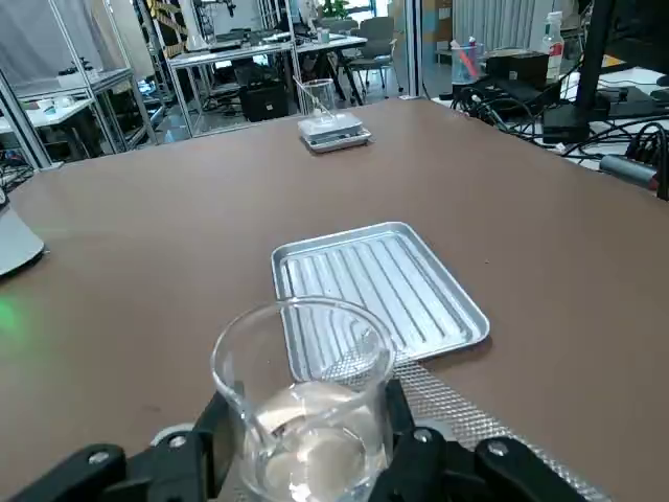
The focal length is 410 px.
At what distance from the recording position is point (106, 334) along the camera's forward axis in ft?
1.56

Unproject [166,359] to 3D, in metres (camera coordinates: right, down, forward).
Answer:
(-0.178, 0.112, 0.425)

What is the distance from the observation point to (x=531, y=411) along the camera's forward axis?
32.0 cm

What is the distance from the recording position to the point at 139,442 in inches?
13.46

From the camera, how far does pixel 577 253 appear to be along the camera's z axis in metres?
0.49

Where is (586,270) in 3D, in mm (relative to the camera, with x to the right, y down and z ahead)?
(287, 20, 460)

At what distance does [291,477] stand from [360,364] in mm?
64

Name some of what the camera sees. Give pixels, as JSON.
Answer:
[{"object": "beaker", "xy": [305, 402]}]

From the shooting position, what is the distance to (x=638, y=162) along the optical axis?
635 mm

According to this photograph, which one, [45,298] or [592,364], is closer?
[592,364]

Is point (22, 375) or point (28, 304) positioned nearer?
point (22, 375)

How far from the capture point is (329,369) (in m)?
0.19

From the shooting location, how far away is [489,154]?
2.634 ft

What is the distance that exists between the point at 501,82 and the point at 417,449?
1193 millimetres

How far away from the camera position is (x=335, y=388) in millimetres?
171

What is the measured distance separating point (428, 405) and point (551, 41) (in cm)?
126.7

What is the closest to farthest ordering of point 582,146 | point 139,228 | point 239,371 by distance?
point 239,371 → point 139,228 → point 582,146

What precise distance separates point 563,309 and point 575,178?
352 millimetres
